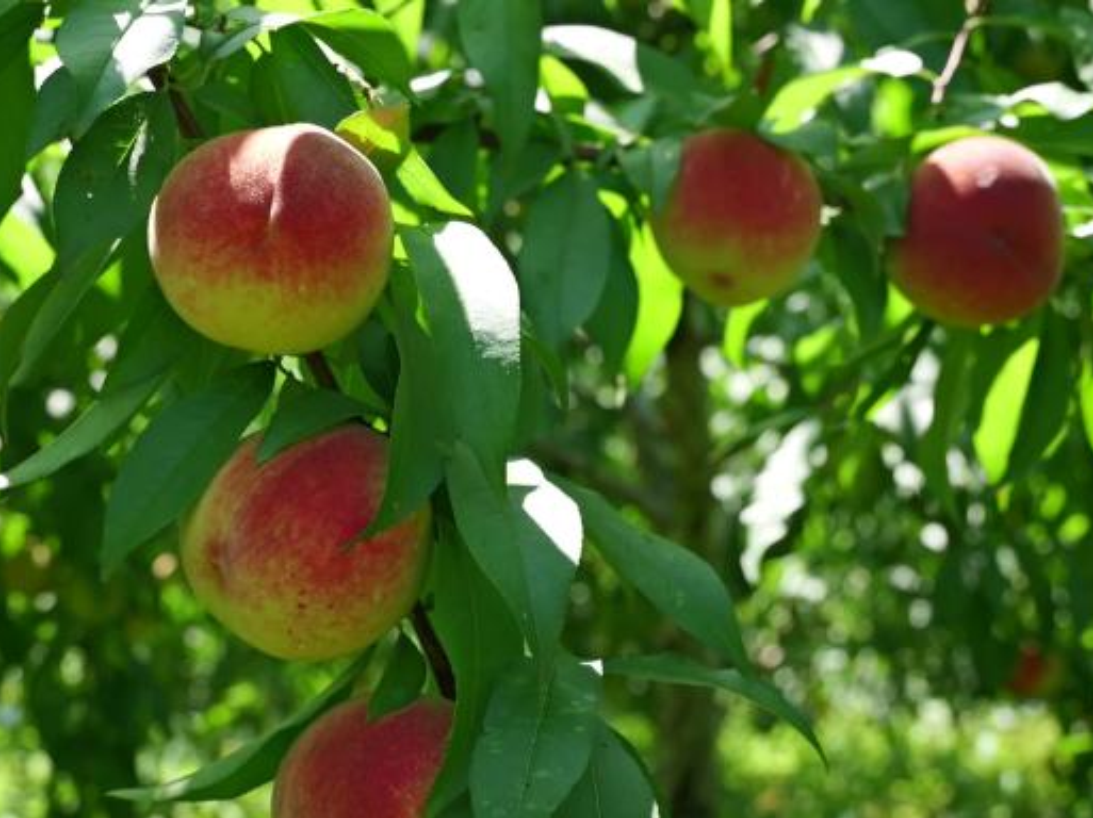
The real width of the peach at (305, 548) is roughly 7.2 cm.
The green leaf at (250, 755) sits 90.8 cm from the camera.
The scene depth at the peach at (305, 548) is 86.3 cm.
